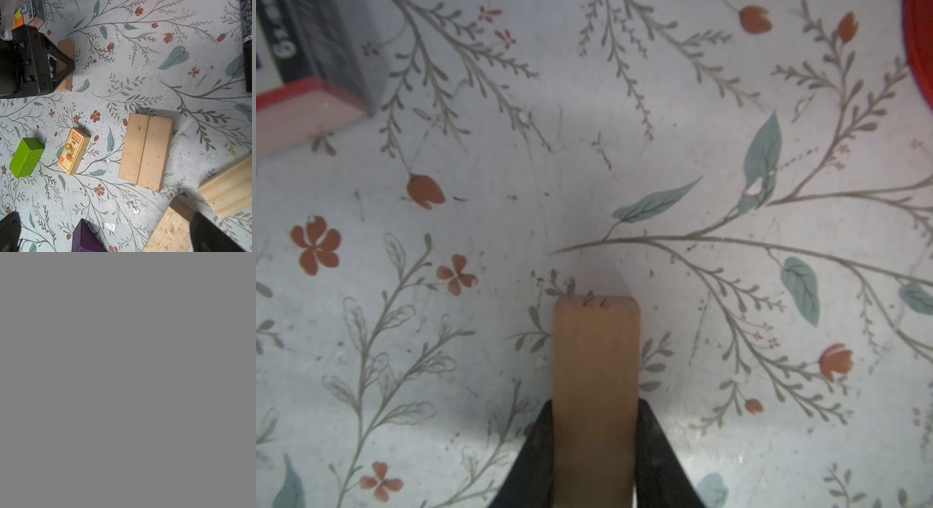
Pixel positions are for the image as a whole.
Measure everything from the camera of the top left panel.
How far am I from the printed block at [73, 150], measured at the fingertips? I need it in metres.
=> roughly 0.157 metres
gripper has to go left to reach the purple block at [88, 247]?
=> Yep.
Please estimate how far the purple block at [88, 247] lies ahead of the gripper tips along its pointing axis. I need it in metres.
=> Roughly 0.063 metres ahead of the tips.
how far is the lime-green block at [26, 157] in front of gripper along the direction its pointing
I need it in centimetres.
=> Around 16.7 centimetres to go.
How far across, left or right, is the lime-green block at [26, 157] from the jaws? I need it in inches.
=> Maybe 5.0 inches to the left.
